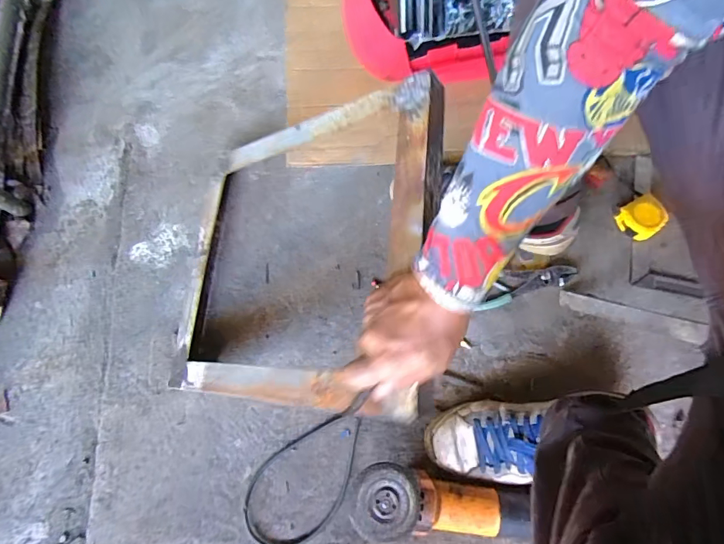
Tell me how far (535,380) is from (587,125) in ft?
1.611

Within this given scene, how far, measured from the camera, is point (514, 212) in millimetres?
290

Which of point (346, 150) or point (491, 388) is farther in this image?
point (346, 150)

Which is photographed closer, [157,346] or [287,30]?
[157,346]

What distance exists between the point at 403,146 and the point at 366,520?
16.81 inches

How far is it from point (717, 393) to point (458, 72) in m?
0.621

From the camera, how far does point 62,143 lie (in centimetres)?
77.1

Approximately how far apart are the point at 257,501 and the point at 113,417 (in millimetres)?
247

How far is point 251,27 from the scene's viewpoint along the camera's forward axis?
0.837m

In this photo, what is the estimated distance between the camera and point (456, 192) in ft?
1.006

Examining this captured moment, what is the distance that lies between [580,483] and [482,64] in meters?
0.645

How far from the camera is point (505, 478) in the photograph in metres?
0.557

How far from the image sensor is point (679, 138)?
36.8 centimetres

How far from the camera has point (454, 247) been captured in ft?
1.058

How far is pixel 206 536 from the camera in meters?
0.580

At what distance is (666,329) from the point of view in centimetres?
51.6

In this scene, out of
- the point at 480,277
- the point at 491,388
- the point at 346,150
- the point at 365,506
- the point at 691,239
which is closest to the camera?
the point at 480,277

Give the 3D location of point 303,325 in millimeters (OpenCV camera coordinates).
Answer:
(-91, 82, 659)

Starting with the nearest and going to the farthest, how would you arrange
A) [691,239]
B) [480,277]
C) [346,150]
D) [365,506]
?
[480,277] < [691,239] < [365,506] < [346,150]

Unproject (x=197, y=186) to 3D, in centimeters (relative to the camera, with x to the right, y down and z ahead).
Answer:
(-28.3, -14.6, 73.1)

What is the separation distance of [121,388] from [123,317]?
10.8 cm

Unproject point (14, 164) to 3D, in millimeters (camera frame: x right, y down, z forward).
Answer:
(-608, -188, 747)
